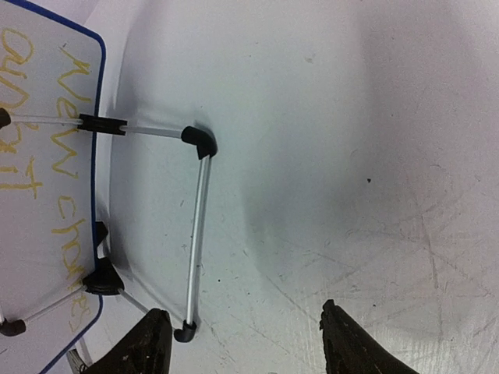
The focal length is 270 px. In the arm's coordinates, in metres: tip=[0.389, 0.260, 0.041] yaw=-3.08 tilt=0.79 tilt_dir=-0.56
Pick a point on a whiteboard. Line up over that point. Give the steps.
Whiteboard: pixel (52, 58)
Spot straight below the gripper: (303, 285)
Offset right in the picture ≈ -0.140 m
Offset up in the picture ≈ 0.142 m
Picture right, in the arm's axes = (cos(yaw), sin(yaw)) = (cos(-3.08), sin(-3.08)) = (-0.998, -0.062)
Picture up, in the arm's axes = (-sin(yaw), cos(yaw)) = (0.062, -0.998)
Move = offset right · picture right + offset up · picture up = -0.140 · (-0.998, -0.062) + 0.142 · (0.062, -0.998) = (0.149, -0.133) m
Target = tip + move = (0.389, 0.260) + (0.149, -0.133) = (0.538, 0.127) m
Distance to move = √(0.149² + (-0.133)²) = 0.200 m
Lined up to begin with (within 0.02 m)? 0.200 ≥ 0.02, so no
